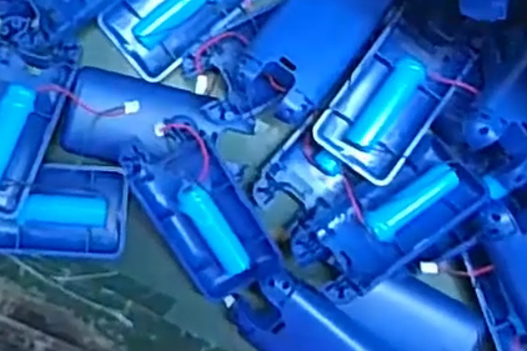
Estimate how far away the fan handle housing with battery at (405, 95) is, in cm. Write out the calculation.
Opposite edges: (445, 29), (341, 166)
Actual span ≈ 8.7 cm
Apparent span = √((445 - 341)² + (166 - 29)²) = 172 px
Focal length ≈ 730 px
Distance from the camera = focal length × actual span / apparent span = 730 × 8.7 / 172 = 36.9 cm
